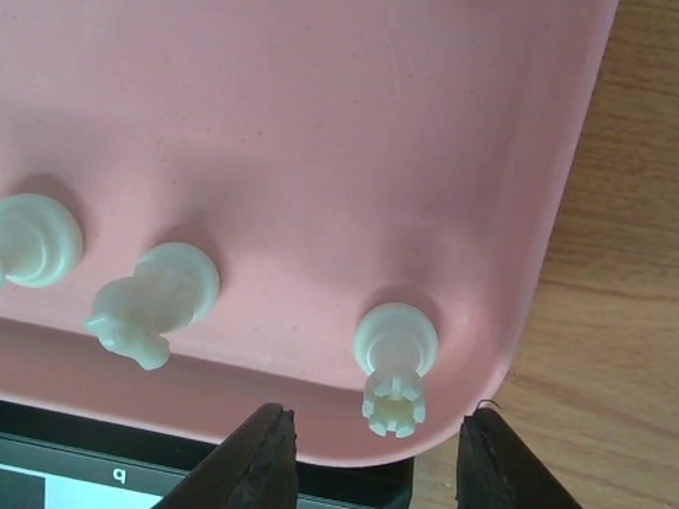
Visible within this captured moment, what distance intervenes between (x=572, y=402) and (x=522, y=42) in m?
0.079

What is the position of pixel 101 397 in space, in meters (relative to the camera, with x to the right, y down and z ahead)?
(-0.050, 0.030, 0.124)

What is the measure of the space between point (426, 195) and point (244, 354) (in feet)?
0.175

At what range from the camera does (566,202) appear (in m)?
0.112

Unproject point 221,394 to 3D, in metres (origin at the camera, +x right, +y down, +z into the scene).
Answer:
(-0.025, 0.031, 0.127)

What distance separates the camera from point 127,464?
12.4 cm

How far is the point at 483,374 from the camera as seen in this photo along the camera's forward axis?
0.112 meters

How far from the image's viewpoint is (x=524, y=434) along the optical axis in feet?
0.427

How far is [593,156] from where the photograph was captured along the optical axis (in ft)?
0.357

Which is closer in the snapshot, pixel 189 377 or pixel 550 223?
pixel 550 223

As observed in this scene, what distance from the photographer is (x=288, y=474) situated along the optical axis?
0.093 meters

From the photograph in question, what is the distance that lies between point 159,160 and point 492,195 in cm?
6.7

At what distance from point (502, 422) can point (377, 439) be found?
0.044 meters

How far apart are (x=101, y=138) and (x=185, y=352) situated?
0.161 ft

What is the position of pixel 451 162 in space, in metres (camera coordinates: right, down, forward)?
(0.022, -0.018, 0.110)

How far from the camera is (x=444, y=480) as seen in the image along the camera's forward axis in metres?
0.137

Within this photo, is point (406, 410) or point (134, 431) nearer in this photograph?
point (406, 410)

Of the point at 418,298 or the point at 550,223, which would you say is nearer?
the point at 550,223

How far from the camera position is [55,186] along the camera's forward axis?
0.121m

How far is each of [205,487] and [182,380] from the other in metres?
0.064

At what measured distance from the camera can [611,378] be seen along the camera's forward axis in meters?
0.123
